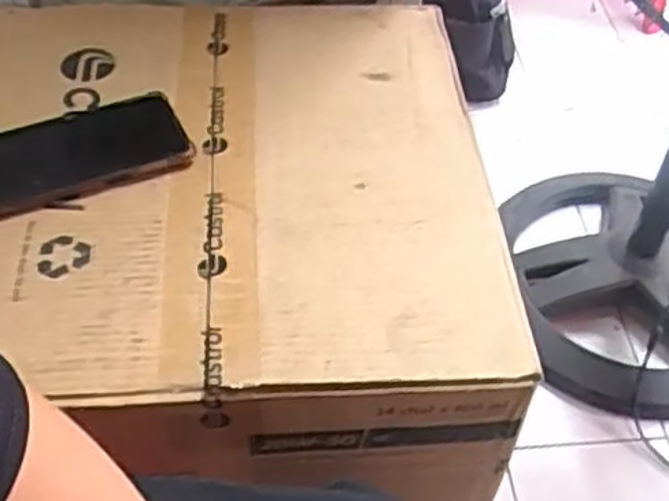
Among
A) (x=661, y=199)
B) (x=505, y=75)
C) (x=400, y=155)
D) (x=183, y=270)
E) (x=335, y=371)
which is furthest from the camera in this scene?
(x=505, y=75)

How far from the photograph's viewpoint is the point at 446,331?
539 mm

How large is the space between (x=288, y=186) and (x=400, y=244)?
0.096 meters

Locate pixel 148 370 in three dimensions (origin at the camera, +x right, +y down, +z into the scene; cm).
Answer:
(-11.1, 7.2, 51.6)

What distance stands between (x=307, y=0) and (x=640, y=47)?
100.5cm

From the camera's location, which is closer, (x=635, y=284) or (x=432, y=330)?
(x=432, y=330)

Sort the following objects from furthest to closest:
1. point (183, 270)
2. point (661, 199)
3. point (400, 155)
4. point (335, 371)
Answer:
point (661, 199)
point (400, 155)
point (183, 270)
point (335, 371)

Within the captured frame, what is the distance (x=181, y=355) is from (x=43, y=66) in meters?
0.320

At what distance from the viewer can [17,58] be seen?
2.342 feet

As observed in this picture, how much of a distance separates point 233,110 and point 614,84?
1.051 m

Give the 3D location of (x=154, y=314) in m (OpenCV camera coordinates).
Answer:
(-0.114, 0.040, 0.543)

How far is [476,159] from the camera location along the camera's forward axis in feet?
2.155

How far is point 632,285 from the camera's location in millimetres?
1109

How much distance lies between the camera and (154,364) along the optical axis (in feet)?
1.704

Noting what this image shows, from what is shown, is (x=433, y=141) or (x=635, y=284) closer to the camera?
(x=433, y=141)

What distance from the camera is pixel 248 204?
1.985 feet

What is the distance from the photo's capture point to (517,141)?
4.654 ft

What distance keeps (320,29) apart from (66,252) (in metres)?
0.314

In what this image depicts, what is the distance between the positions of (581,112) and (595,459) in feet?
2.258

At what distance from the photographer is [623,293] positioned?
43.77 inches

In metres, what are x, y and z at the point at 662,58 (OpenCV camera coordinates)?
(0.601, -0.353, 1.572)

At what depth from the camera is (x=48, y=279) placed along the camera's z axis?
22.07 inches

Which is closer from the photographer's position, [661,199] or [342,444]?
[342,444]
